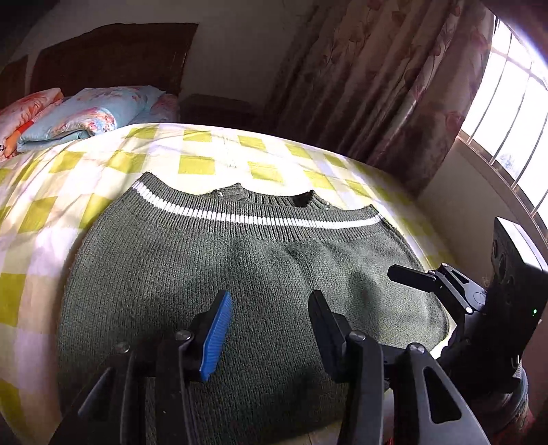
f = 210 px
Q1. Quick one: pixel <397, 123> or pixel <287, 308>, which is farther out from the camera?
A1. pixel <397, 123>

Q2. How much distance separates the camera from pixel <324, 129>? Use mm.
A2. 906 millimetres

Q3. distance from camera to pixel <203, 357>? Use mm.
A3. 67 millimetres

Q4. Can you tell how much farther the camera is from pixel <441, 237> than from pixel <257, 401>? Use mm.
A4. 387 millimetres

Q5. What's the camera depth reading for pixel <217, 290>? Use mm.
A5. 151 millimetres

